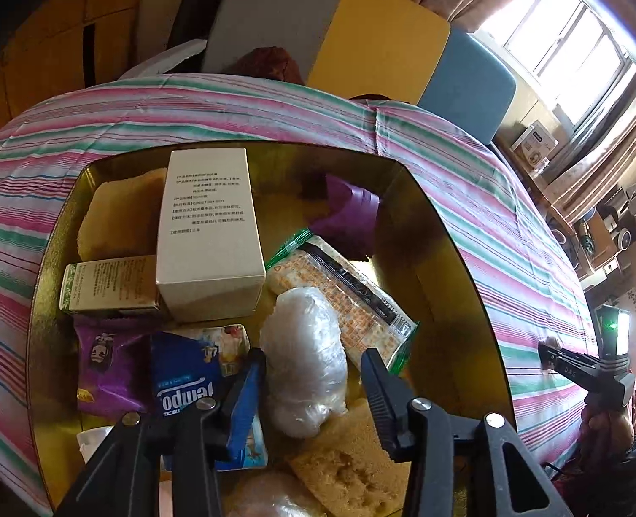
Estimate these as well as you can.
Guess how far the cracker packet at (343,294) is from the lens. 5.9 inches.
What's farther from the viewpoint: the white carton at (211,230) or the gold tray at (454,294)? The gold tray.
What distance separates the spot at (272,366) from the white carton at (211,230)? 2.7 inches.
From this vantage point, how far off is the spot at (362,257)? 8.3 inches.
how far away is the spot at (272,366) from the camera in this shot 4.2 inches.
